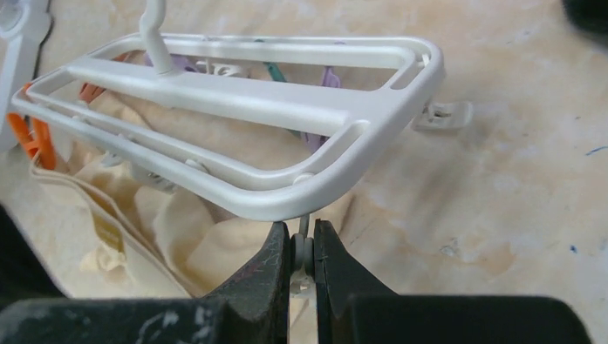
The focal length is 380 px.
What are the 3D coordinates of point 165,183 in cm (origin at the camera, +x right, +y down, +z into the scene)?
(-9.1, 0.7, 25.2)

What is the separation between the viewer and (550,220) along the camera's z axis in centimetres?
20.0

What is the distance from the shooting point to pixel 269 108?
0.600 feet

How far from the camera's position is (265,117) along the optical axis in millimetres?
188

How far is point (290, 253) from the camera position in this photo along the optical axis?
0.341ft

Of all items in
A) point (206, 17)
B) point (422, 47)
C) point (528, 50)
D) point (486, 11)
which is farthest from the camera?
point (206, 17)

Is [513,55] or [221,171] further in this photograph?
[513,55]

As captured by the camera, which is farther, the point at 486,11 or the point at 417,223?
the point at 486,11

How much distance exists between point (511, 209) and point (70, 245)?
1.199ft

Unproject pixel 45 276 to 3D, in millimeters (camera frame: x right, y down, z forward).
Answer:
(-114, 46, 169)

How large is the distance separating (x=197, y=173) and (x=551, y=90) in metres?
0.210

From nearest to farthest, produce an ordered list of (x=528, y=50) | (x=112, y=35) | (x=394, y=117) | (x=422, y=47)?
(x=394, y=117), (x=422, y=47), (x=528, y=50), (x=112, y=35)

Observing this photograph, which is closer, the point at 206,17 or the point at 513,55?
the point at 513,55

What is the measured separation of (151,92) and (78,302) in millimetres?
228

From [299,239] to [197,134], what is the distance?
22.8 centimetres

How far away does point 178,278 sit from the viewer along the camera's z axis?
0.772 ft

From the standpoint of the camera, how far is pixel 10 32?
471mm

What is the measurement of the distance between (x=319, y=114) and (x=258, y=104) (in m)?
0.037

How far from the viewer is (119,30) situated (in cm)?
42.5

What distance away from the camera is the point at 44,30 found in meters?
0.483

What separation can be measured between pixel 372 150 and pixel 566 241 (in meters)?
0.134

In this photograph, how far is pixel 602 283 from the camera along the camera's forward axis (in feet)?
0.597

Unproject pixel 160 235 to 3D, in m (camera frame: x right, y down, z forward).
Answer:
(-0.093, 0.041, 0.248)
